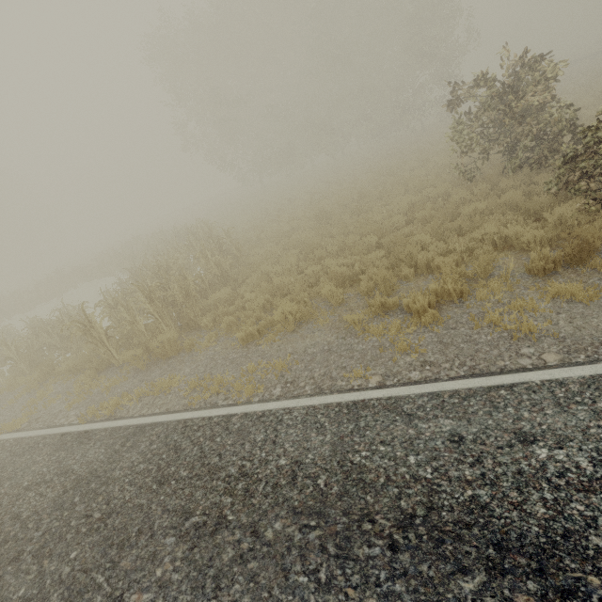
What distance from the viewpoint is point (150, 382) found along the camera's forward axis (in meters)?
6.91

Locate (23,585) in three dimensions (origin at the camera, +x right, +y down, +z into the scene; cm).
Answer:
(-333, 341, 361)

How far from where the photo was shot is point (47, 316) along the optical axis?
22484 mm

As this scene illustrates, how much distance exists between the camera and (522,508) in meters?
2.62

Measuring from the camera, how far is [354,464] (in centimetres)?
351

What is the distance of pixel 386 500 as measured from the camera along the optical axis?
3051 millimetres

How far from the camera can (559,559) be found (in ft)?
7.49

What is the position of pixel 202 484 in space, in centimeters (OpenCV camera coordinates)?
(-130, 243, 398)

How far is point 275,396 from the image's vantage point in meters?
5.24

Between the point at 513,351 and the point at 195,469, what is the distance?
485 centimetres

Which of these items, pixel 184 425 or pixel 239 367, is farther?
pixel 239 367

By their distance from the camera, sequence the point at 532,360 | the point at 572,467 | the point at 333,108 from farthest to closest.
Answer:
the point at 333,108, the point at 532,360, the point at 572,467

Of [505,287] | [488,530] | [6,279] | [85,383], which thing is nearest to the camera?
[488,530]

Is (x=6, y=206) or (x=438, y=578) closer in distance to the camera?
(x=438, y=578)

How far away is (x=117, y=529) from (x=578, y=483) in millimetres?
5096

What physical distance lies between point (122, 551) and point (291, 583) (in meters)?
2.21

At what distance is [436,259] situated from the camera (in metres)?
6.80

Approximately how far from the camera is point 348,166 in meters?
28.1

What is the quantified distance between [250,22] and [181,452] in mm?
33122

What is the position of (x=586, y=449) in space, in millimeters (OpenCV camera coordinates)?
(2701, 1402, 2848)

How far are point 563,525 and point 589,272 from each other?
458cm

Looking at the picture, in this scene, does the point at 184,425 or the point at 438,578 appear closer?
the point at 438,578
